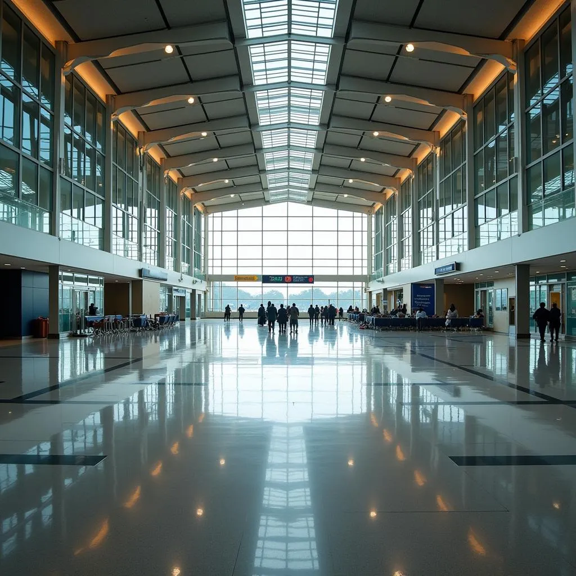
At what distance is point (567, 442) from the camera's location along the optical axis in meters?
5.22

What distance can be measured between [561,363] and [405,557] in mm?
10970

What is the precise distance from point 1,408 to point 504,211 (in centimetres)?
2045

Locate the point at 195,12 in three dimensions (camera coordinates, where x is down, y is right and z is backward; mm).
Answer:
(-9482, -3186, -18359)

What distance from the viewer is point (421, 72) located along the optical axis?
2319 centimetres

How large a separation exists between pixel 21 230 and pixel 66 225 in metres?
4.07

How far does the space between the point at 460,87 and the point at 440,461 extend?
24.0 m

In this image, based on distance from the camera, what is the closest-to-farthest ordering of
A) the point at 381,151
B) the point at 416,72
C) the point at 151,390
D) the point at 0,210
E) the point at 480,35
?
the point at 151,390 < the point at 0,210 < the point at 480,35 < the point at 416,72 < the point at 381,151

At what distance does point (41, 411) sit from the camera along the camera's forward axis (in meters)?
6.73

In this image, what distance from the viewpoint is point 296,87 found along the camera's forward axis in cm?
2545

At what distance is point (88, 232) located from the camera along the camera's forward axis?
23859mm

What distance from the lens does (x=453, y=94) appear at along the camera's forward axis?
84.1ft

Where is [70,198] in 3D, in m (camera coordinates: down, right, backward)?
(-3.67, -8.94, -21.92)

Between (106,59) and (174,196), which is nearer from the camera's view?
(106,59)

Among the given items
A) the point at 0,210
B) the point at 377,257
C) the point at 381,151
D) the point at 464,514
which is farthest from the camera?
the point at 377,257

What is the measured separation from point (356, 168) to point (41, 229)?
2637 centimetres

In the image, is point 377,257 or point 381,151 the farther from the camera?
point 377,257

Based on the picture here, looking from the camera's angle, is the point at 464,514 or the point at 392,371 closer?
the point at 464,514

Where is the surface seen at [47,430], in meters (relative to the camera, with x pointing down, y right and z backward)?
(1.52, -2.58, -5.72)

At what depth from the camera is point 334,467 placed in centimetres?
441

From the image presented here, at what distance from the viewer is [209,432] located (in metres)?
5.62

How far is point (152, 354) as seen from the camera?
586 inches

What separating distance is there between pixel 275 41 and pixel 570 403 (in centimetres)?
1797
